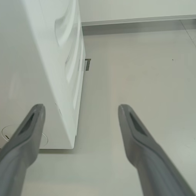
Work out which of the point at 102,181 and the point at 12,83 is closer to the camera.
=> The point at 12,83
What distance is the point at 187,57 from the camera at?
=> 77.0 centimetres
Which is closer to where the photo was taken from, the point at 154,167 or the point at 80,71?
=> The point at 154,167
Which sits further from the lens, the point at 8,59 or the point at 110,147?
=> The point at 110,147
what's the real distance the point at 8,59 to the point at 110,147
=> 34.2 centimetres
